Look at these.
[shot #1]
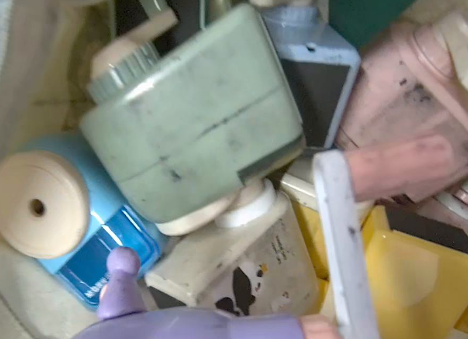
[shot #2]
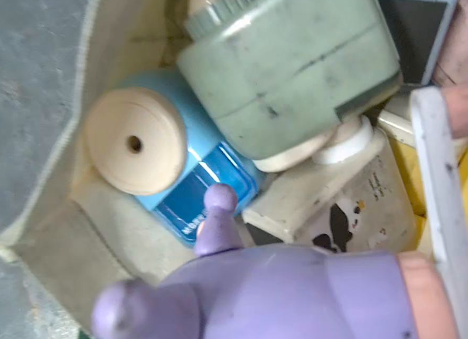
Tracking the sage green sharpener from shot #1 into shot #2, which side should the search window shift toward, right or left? right
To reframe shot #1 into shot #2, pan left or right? left
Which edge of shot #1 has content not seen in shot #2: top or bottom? top
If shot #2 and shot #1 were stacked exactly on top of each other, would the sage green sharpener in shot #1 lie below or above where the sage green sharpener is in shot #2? below
